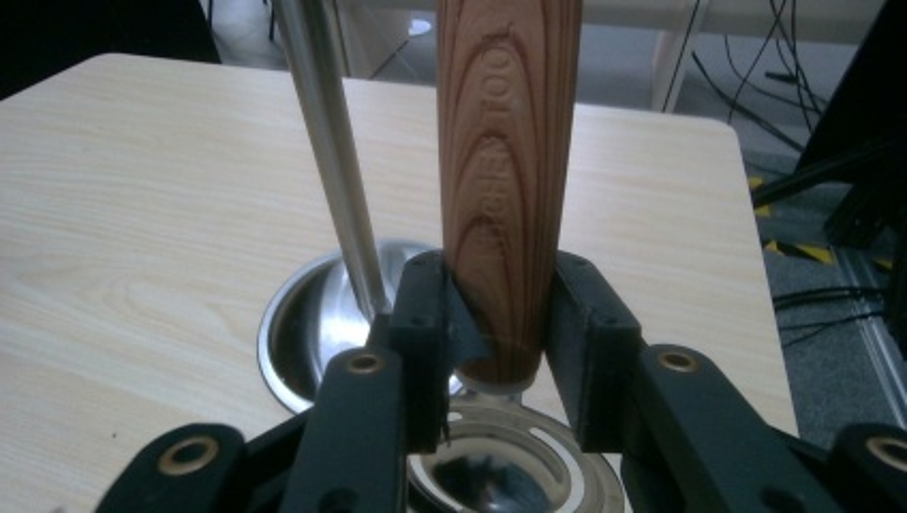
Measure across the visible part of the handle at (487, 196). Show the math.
Actual size ~ 2.3 cm
Edge pixels: (441, 196), (563, 196)
Size in the image = 563 - 441 = 122 px
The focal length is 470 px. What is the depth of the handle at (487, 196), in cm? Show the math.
Distance = focal length * actual size / size in the image = 470 * 2.3 / 122 = 8.9 cm
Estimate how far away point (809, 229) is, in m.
1.32
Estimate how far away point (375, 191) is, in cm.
39.2
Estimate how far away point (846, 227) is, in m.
1.25
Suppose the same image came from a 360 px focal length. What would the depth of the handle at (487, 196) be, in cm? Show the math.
Distance = focal length * actual size / size in the image = 360 * 2.3 / 122 = 6.8 cm
